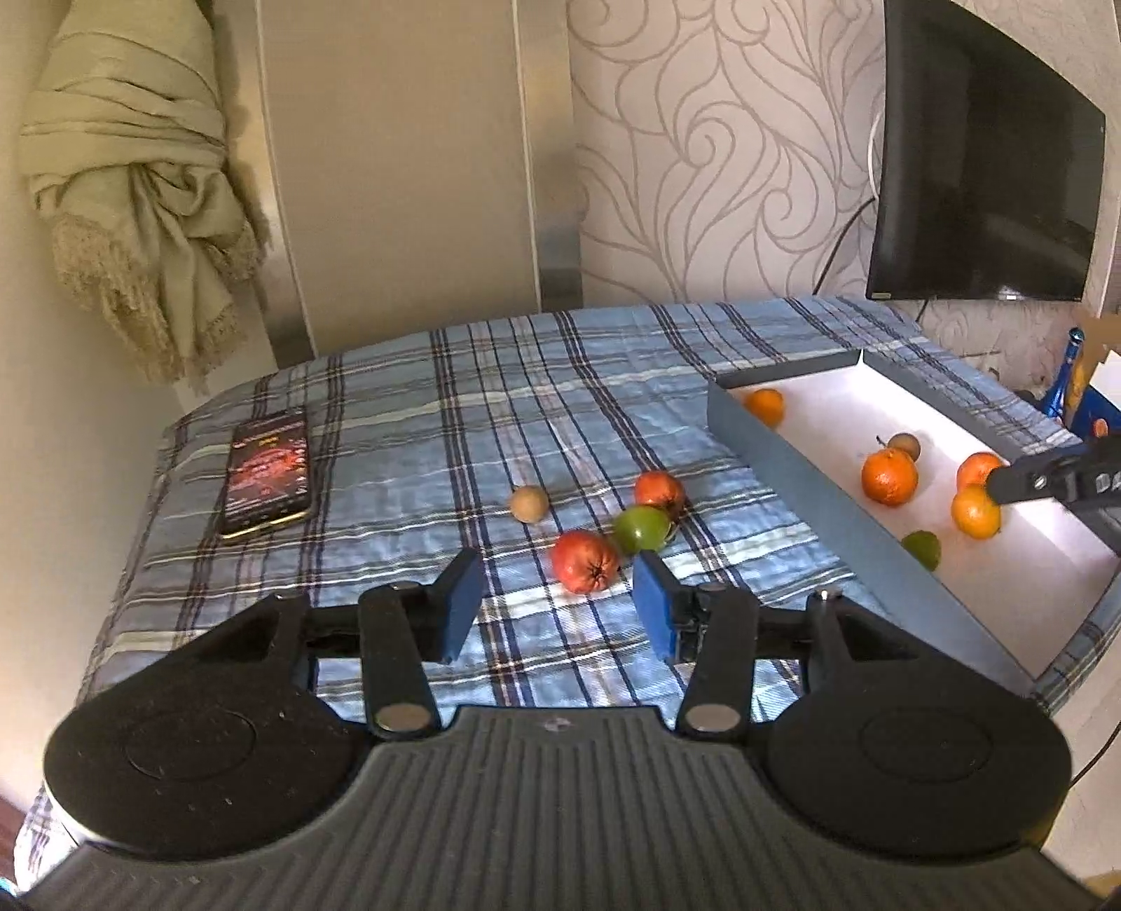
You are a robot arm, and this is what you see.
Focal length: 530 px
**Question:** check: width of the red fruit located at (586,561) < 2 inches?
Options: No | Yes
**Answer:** Yes

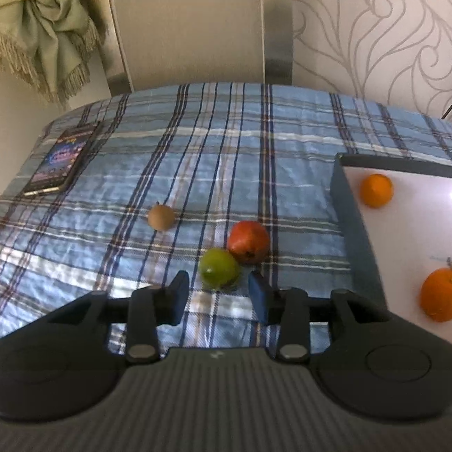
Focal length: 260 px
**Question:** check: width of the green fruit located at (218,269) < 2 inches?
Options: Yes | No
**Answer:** Yes

